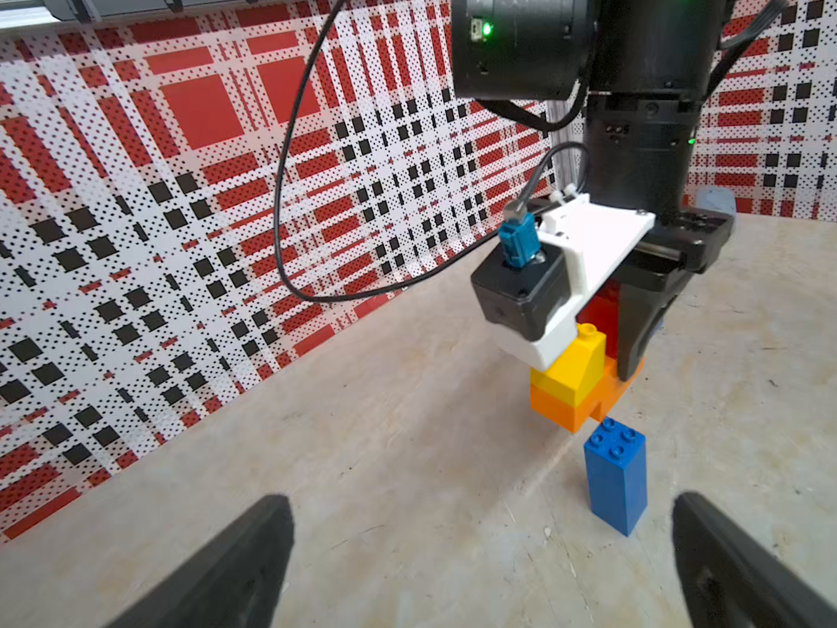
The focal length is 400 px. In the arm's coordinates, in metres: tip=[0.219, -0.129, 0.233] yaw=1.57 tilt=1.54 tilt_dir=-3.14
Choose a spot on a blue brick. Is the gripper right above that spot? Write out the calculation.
Blue brick: pixel (616, 477)
Where the gripper would land: below the image
Error right in the image ≈ 0.062 m
Error up in the image ≈ 0.123 m
Image right, in the arm's axes = (cos(yaw), sin(yaw)) = (cos(1.57), sin(1.57)) = (0.001, 1.000)
Image up, in the arm's axes = (-sin(yaw), cos(yaw)) = (-1.000, 0.001)
Move = error right × image right + error up × image up = 0.062 × (0.001, 1.000) + 0.123 × (-1.000, 0.001) = (-0.123, 0.062) m
Target = tip + move = (0.219, -0.129) + (-0.123, 0.062) = (0.096, -0.067) m
Length of the move = √((-0.123)² + 0.062²) = 0.138 m
Lined up (within 0.02 m)? 0.138 ≥ 0.02, so no
